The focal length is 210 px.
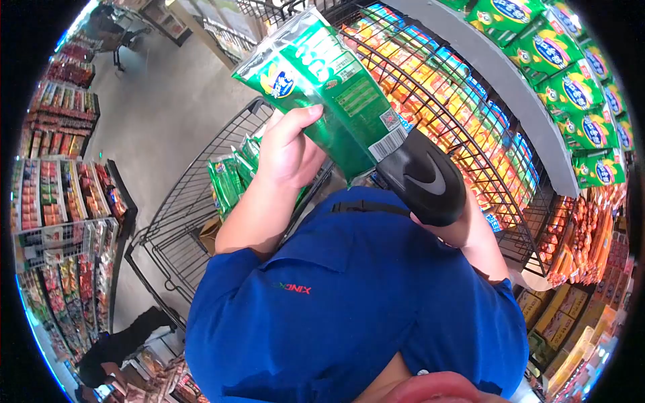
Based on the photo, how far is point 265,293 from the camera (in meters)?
0.189

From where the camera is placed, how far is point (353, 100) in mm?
177

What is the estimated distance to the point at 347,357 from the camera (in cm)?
13.3

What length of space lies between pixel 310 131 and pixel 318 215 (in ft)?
0.516

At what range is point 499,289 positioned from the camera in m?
0.214

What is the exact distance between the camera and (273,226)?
0.283 meters

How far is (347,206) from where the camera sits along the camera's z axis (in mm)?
343

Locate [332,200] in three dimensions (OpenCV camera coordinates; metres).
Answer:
(0.012, -0.023, 0.377)

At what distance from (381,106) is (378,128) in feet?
0.081

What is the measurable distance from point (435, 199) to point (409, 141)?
0.063 metres

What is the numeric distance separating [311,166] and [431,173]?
13.4 cm

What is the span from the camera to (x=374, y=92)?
0.574ft

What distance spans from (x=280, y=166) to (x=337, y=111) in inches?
3.21

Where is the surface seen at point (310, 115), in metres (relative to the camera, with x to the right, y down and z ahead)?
(-0.015, -0.091, 0.178)

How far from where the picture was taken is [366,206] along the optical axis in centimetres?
33.1

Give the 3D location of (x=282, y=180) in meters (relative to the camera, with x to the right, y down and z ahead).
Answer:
(-0.050, -0.037, 0.230)

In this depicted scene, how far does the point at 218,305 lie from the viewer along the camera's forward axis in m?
0.175
